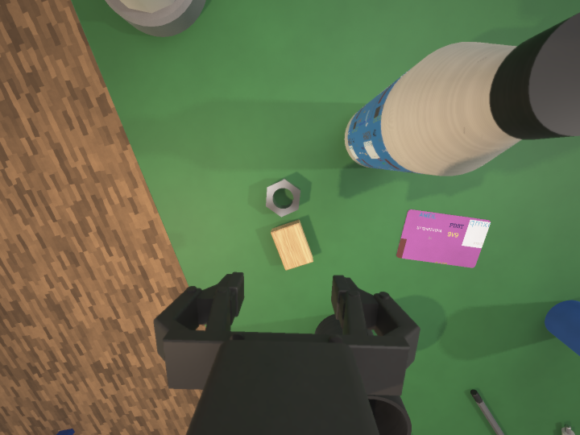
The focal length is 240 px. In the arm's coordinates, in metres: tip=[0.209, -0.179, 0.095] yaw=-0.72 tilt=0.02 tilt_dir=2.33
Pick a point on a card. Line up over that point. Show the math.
Card: at (442, 238)
Going straight down, the gripper lands at: (291, 233)
Gap right in the picture: about 0.159 m
Gap up in the picture: about -0.005 m
Picture right, in the arm's axes = (cos(yaw), sin(yaw)) = (cos(-0.72), sin(-0.72)) = (0.752, -0.659)
Picture up, in the arm's axes = (-sin(yaw), cos(yaw)) = (0.659, 0.752)
Move = gap right * picture right + gap up * picture up = 0.159 * (0.752, -0.659) + (-0.005) * (0.659, 0.752) = (0.116, -0.109) m
New position = tip + move = (0.209, -0.179) + (0.116, -0.109) = (0.325, -0.288) m
Distance to move = sqrt(0.116^2 + (-0.109)^2) = 0.159 m
Lined up to begin with (within 0.02 m)? 0.159 >= 0.02, so no
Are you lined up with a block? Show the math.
Block: at (292, 245)
Going straight down, the gripper lands at: (291, 233)
Gap right in the picture: about 0.001 m
Gap up in the picture: about -0.013 m
Picture right, in the arm's axes = (cos(yaw), sin(yaw)) = (cos(-0.72), sin(-0.72)) = (0.752, -0.659)
Picture up, in the arm's axes = (-sin(yaw), cos(yaw)) = (0.659, 0.752)
Move = gap right * picture right + gap up * picture up = 0.001 * (0.752, -0.659) + (-0.013) * (0.659, 0.752) = (-0.008, -0.010) m
New position = tip + move = (0.209, -0.179) + (-0.008, -0.010) = (0.201, -0.189) m
Distance to move = sqrt((-0.008)^2 + (-0.010)^2) = 0.013 m
Lined up (within 0.02 m)? 0.013 < 0.02, so yes
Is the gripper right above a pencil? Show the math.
Pencil: at (486, 412)
Going straight down, the gripper lands at: (291, 233)
Gap right in the picture: about 0.248 m
Gap up in the picture: about -0.227 m
Picture right, in the arm's axes = (cos(yaw), sin(yaw)) = (cos(-0.72), sin(-0.72)) = (0.752, -0.659)
Picture up, in the arm's axes = (-sin(yaw), cos(yaw)) = (0.659, 0.752)
Move = gap right * picture right + gap up * picture up = 0.248 * (0.752, -0.659) + (-0.227) * (0.659, 0.752) = (0.037, -0.334) m
New position = tip + move = (0.209, -0.179) + (0.037, -0.334) = (0.246, -0.513) m
Distance to move = sqrt(0.037^2 + (-0.334)^2) = 0.336 m
Lined up (within 0.02 m)? 0.336 >= 0.02, so no
